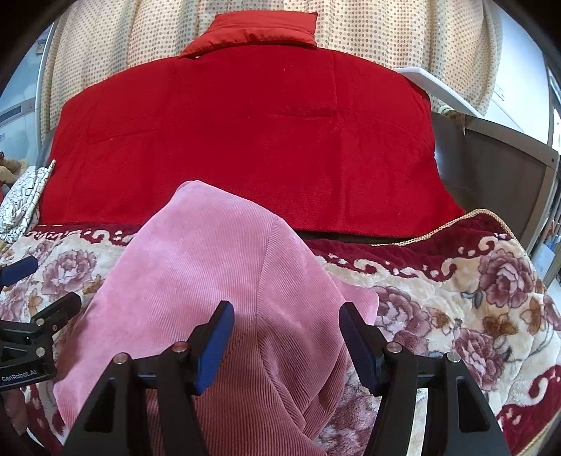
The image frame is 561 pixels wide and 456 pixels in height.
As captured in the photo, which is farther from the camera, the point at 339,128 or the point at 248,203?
the point at 339,128

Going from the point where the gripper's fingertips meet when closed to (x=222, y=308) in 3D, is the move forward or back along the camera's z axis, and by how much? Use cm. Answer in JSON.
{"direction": "back", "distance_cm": 2.1}

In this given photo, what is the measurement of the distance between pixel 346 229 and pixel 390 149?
0.236 metres

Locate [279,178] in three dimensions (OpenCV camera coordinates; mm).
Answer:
(-9, -134, 407)

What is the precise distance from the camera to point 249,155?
0.409 metres

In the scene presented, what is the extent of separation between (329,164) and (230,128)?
0.748 ft

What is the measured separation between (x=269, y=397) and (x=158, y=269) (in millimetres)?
130

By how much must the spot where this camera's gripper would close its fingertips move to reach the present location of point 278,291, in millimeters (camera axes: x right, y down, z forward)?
(-6, -2, 39)

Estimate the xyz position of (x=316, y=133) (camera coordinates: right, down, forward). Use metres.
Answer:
(0.068, -0.242, 0.410)

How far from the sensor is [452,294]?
0.975 feet

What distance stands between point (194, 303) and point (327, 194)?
33.0cm

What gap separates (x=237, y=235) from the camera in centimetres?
19.2

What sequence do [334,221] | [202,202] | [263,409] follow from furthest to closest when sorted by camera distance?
[334,221] → [202,202] → [263,409]

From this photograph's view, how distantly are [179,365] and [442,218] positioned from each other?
56.0cm

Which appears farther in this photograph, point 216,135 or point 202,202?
point 216,135

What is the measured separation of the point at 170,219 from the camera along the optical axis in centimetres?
20.4

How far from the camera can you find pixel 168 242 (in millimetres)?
183

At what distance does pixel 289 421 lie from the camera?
99mm

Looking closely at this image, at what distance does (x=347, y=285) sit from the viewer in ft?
0.800

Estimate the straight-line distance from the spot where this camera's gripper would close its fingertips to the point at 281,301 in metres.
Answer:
0.036

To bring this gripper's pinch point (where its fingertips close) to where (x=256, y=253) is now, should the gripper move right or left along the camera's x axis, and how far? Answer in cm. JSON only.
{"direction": "left", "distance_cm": 2.4}

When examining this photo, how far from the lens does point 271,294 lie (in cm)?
16.6

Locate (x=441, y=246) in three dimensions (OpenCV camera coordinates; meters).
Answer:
(0.331, -0.002, 0.368)

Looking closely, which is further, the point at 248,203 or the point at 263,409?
the point at 248,203

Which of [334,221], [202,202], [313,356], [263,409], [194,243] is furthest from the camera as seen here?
[334,221]

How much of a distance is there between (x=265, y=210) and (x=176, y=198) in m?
0.114

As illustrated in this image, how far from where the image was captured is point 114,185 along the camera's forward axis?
39.6 centimetres
